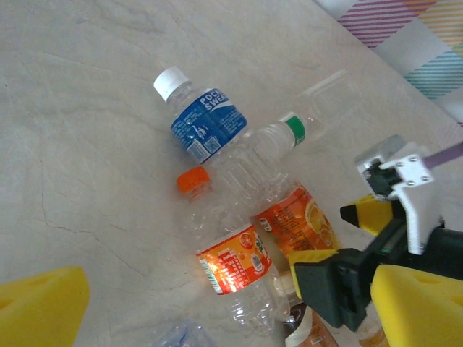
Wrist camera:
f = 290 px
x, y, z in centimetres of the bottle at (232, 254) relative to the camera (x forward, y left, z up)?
(23.7, -0.4, -6.7)
